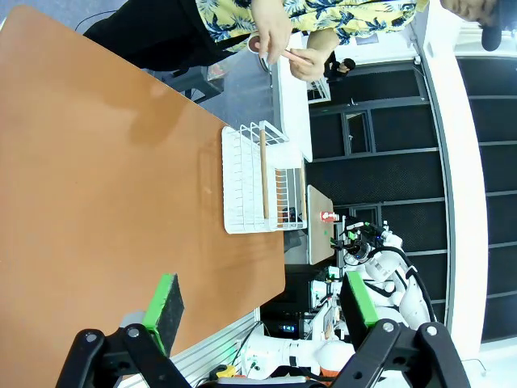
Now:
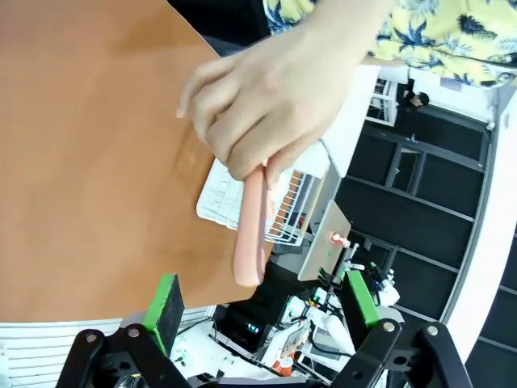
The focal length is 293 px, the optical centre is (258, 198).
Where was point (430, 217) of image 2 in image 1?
[397, 163]
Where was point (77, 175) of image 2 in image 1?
[143, 232]
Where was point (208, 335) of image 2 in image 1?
[264, 335]
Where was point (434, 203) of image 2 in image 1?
[395, 150]
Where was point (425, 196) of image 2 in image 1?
[385, 148]
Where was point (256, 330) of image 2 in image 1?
[292, 328]
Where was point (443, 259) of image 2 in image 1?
[425, 195]
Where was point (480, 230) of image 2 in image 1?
[447, 155]
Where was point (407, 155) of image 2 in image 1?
[353, 119]
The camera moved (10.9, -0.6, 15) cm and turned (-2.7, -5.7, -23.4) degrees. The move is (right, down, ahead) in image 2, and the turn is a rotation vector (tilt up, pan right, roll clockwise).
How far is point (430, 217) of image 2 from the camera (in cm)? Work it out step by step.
Same point in image 1: (397, 163)
Lens distortion: too large to triangulate
Depth ~ 431.6 cm
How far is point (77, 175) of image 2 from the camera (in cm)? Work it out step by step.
Same point in image 1: (143, 232)
Lens distortion: too large to triangulate
Depth ~ 39.0 cm
